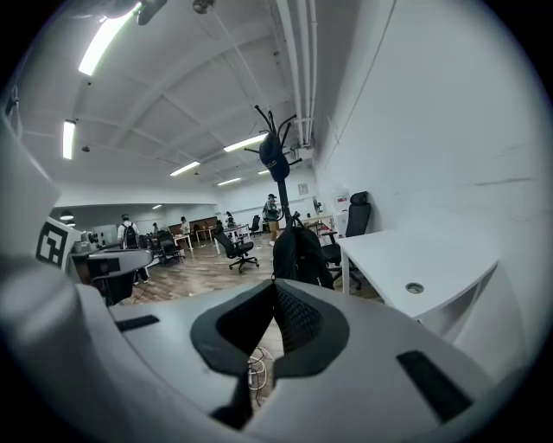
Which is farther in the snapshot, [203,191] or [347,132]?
[203,191]

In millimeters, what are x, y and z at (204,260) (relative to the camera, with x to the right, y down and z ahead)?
(-2068, 1189, 3409)

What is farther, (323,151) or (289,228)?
(323,151)

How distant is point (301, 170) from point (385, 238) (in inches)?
178.42

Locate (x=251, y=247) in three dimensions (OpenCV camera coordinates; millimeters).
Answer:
(-500, 583, 2640)

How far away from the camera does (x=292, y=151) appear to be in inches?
149.77

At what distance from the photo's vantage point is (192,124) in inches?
95.76

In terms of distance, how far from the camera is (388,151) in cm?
84.7

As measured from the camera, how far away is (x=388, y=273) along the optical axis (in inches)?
15.85

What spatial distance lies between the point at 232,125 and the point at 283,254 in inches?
141.78

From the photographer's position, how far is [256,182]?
4980 mm

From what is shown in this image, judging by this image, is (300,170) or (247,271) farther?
(300,170)

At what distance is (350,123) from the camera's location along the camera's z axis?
52.12 inches

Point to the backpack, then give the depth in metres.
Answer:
(297,255), 0.652 metres

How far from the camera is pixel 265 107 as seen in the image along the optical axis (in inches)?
95.58

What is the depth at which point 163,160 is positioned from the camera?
327.5 centimetres

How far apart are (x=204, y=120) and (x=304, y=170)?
3708 mm

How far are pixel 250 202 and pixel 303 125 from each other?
11.189 ft
